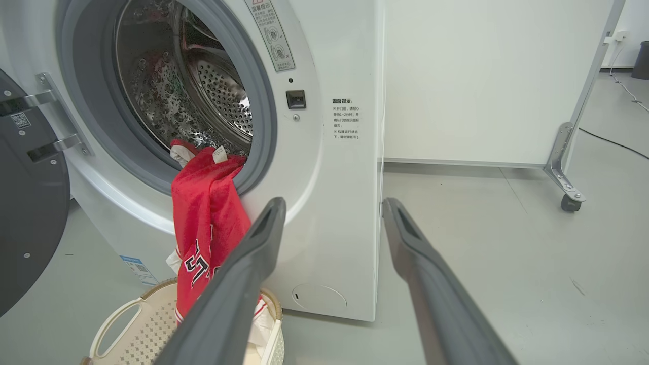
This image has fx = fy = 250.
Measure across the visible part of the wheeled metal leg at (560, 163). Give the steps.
Actual span ≈ 24.4 cm
Edge pixels: (556, 136), (568, 211)
Span in pixels = √((568 - 556)² + (211 - 136)²) = 76 px
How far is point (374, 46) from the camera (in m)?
0.231
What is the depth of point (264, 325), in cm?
44.2
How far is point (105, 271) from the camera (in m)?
0.719
